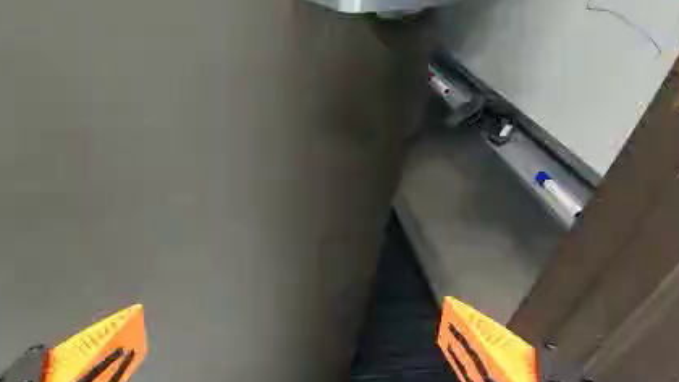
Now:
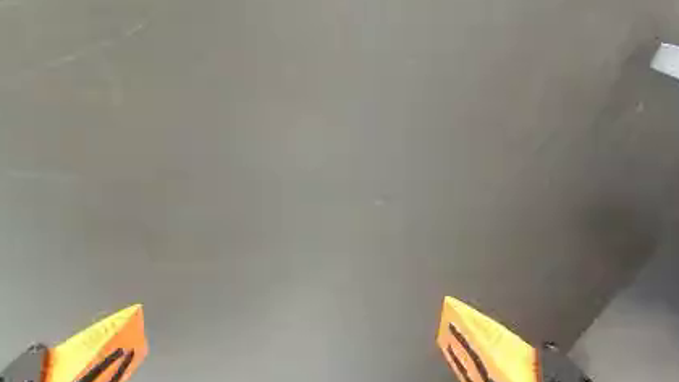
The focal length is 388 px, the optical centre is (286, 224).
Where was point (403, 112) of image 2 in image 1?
[137, 41]
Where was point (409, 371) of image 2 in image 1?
[250, 277]
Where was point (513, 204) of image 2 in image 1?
[265, 114]
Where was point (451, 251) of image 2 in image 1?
[233, 158]
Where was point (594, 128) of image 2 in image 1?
[298, 49]
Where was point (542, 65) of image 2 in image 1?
[231, 1]
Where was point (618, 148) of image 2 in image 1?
[327, 64]
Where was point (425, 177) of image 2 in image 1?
[180, 94]
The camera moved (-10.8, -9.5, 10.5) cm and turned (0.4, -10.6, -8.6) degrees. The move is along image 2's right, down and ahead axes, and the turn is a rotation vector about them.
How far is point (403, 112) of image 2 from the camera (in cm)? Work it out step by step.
Match in image 1: (137, 41)
Lens distortion: small
Corrected for the turn = (137, 41) rotated by (-0.4, 10.6, 8.6) degrees = (242, 38)
Disparity in x = 242 - 403 = -161 px
Pixels from centre = 242 - 286 = -44 px
Depth = (focal length * move right - pixels from centre * move ahead) / disparity = (388 * (-10.8) - (-44) * 10.5) / (-161) = (-4190.4 - (-462)) / (-161) = -3728.4 / (-161) = 23.2 cm
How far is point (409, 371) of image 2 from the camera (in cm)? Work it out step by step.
Match in image 1: (250, 277)
Lens distortion: small
Corrected for the turn = (250, 277) rotated by (-0.4, 10.6, 8.6) degrees = (314, 279)
Disparity in x = 314 - 409 = -95 px
Pixels from centre = 314 - 286 = 28 px
Depth = (focal length * move right - pixels from centre * move ahead) / disparity = (388 * (-10.8) - 28 * 10.5) / (-95) = (-4190.4 - 294) / (-95) = -4484.4 / (-95) = 47.2 cm
